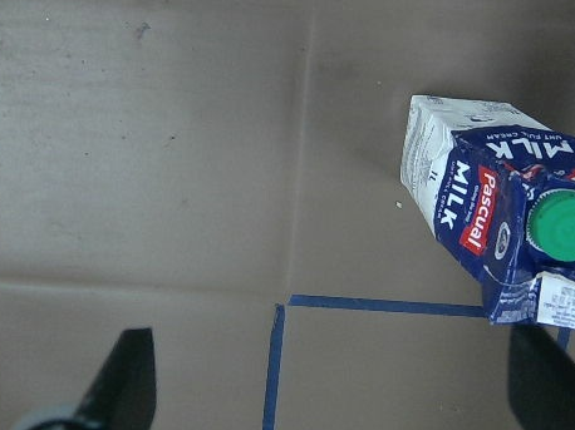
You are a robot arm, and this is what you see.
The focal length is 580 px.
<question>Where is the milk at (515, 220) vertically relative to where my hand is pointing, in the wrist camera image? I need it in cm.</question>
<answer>Up 0.9 centimeters</answer>
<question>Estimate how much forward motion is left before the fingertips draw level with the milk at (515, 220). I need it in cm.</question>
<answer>9.9 centimeters</answer>
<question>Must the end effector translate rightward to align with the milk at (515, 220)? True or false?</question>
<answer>True</answer>
